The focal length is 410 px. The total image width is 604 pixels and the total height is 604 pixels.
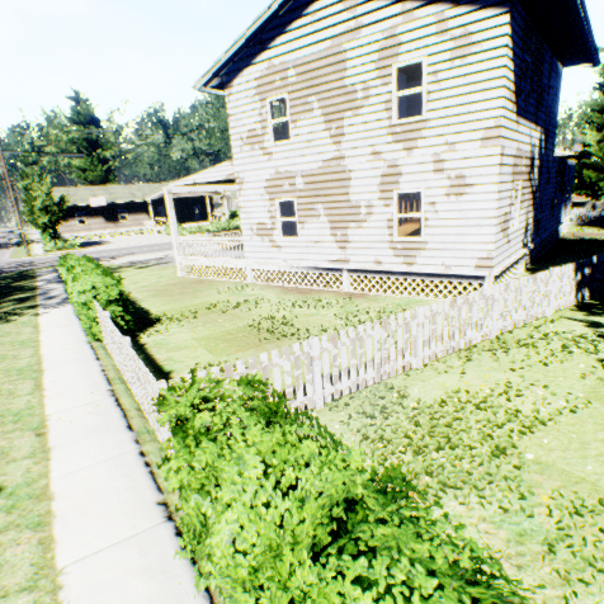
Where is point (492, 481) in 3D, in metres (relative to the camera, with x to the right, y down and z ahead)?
(2.35, 2.21, 4.83)

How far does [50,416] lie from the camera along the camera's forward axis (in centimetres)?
727

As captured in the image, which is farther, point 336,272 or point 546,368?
point 336,272

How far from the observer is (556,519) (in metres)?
4.23

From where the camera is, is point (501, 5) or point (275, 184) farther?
point (275, 184)

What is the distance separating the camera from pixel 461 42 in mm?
11091

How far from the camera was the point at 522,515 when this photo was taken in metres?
4.32

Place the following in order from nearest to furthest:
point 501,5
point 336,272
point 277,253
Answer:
point 501,5 < point 336,272 < point 277,253

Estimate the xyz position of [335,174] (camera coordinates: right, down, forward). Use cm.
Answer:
(118, -439, 1433)

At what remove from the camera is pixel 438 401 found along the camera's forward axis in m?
6.77

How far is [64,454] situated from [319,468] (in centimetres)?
508

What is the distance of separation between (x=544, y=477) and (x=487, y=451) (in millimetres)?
751

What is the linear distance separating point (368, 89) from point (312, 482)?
42.6 ft

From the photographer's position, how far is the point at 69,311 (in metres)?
15.2

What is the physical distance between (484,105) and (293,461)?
11.5 meters

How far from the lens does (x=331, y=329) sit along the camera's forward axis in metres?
11.1

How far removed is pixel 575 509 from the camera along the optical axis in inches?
171

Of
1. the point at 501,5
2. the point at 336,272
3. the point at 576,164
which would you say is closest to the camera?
the point at 501,5

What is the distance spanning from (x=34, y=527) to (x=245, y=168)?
47.8 ft

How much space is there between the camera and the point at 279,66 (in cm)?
1468

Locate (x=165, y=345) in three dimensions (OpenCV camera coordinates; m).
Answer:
(-3.63, 1.19, 10.87)

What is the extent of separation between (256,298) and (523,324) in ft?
28.7

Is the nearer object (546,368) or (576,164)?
(546,368)
